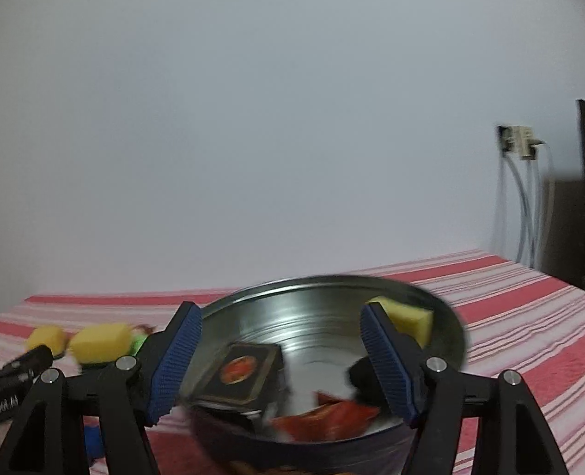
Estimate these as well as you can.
Input: Give the 3D distance separating point (336, 211) and point (356, 84). Use cm. Leave out the unit.
Output: 26.5
Input: How far away from the viewer does point (356, 84) sit? Use cm. Leave out the unit.
Output: 51.5
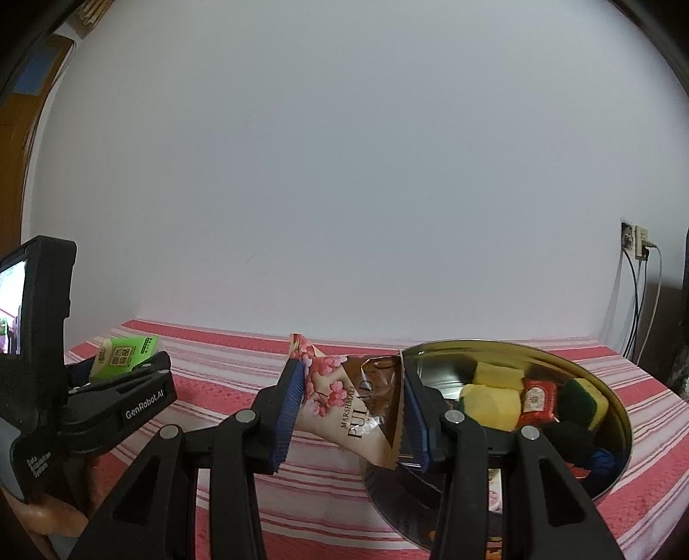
Input: Give the 3D distance separating point (260, 167) and point (488, 275). Use cm. Leave out the unit.
Output: 44.5
Input: How far away from the viewer does point (460, 357) sit? Use cm. Leave out the unit.
Output: 30.1
